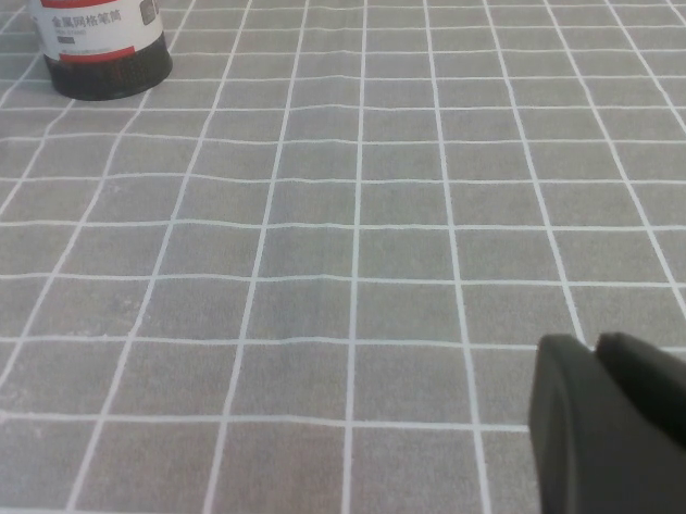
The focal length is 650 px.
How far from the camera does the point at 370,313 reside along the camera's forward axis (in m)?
0.30

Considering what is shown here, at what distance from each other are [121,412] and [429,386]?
125mm

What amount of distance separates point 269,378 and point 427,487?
7.9 centimetres

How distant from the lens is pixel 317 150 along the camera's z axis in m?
0.40

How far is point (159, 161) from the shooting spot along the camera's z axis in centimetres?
39.5

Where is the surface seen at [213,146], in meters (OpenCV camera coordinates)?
(-0.080, -0.068, 0.405)

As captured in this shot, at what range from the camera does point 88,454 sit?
0.25 meters

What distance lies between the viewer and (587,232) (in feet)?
1.09

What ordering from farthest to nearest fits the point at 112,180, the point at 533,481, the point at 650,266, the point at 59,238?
the point at 112,180, the point at 59,238, the point at 650,266, the point at 533,481

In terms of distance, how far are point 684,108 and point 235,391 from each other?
12.95 inches

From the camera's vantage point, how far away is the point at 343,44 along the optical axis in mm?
500

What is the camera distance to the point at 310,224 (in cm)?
34.7

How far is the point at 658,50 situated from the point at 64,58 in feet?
1.33

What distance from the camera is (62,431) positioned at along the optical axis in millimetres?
259

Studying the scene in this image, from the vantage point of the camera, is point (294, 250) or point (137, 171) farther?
point (137, 171)

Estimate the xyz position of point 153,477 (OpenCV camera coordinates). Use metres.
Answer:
(-0.070, 0.082, 0.243)

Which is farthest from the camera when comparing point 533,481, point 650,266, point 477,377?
point 650,266

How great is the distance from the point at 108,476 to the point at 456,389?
0.452 ft

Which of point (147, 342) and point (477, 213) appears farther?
point (477, 213)

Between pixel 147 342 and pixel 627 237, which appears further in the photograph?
pixel 627 237

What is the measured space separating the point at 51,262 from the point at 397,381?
0.19m

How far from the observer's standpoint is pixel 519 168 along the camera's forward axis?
375mm

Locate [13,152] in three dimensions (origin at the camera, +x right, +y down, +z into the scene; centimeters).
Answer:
(-20.3, -6.4, 40.7)
